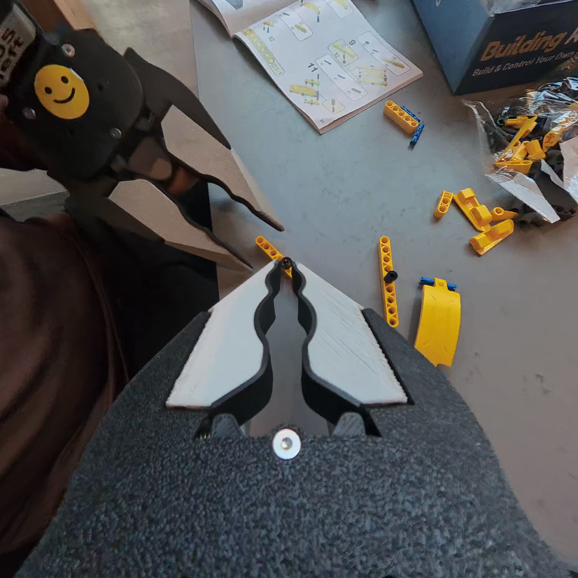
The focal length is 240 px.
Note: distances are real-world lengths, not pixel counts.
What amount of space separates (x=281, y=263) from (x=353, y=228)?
0.085 metres

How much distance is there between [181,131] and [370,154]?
0.162 m

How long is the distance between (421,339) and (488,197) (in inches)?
5.55

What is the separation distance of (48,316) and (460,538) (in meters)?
0.310

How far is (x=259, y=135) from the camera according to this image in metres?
0.241

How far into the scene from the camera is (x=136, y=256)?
31.0 cm

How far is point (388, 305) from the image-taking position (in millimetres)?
176

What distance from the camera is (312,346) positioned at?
0.264 ft

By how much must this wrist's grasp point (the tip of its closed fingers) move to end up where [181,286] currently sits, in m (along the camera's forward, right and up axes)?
(0.147, -0.132, -0.011)

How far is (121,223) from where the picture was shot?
0.518 ft

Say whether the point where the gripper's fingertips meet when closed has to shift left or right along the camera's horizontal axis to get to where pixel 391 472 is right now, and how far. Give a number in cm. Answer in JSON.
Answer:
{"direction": "right", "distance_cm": 2.0}

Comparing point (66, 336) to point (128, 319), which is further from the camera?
point (128, 319)

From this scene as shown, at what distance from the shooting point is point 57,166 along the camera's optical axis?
0.142 m

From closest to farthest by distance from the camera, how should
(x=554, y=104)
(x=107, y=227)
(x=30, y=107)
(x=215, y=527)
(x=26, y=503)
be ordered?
(x=215, y=527) → (x=30, y=107) → (x=554, y=104) → (x=26, y=503) → (x=107, y=227)

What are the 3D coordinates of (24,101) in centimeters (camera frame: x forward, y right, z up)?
(13.2, -14.5, 10.2)

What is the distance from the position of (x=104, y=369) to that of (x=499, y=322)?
0.361 m

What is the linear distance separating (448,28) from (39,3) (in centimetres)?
88.9

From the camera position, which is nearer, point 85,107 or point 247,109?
point 85,107

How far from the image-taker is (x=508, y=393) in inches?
6.32

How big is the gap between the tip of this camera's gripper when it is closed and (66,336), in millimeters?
231

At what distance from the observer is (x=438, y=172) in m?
0.213

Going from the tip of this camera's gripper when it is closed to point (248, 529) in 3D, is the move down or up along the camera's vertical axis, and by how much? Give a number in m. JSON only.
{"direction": "down", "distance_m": 0.054}

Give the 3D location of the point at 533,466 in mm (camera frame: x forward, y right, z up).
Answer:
(148, 150, -109)

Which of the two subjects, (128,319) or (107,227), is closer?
(128,319)

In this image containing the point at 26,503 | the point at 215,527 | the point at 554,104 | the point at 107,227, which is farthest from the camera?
the point at 107,227

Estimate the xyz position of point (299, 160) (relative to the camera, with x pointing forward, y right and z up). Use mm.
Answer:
(229, 10, 121)

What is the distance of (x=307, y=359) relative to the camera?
76mm
